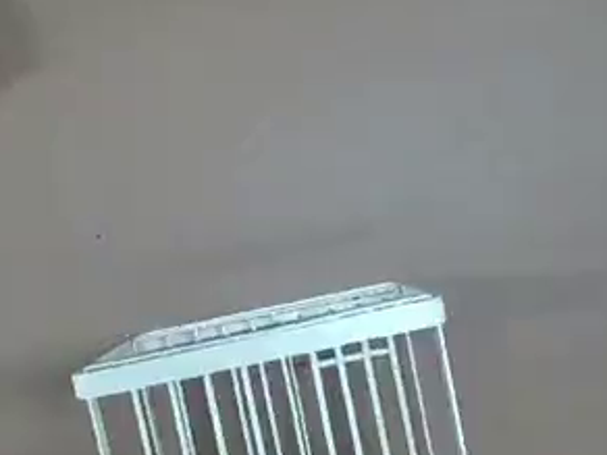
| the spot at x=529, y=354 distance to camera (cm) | 54.8 |
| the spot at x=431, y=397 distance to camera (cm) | 54.5 |
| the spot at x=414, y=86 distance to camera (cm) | 55.2 |
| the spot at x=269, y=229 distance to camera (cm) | 54.7 |
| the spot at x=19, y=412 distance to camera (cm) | 53.9 |
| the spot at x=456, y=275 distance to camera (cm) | 54.9 |
